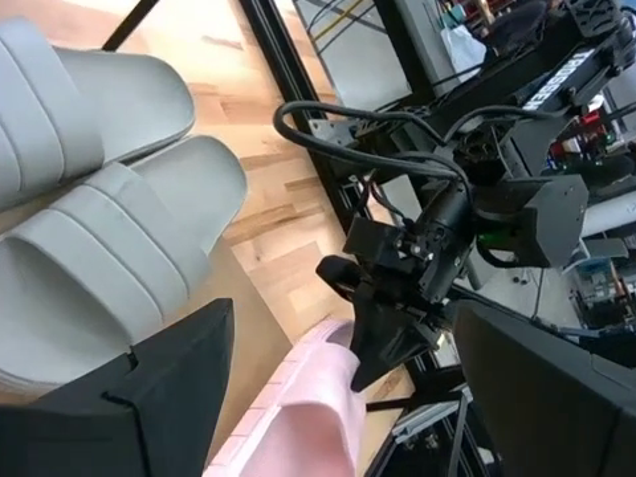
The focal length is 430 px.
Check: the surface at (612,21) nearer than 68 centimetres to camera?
Yep.

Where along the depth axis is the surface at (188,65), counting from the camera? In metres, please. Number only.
0.521

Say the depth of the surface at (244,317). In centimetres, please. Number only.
38.1

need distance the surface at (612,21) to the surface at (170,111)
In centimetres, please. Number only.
45.2

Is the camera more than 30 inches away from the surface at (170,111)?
Nope.

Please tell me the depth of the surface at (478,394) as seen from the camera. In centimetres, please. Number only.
9.3

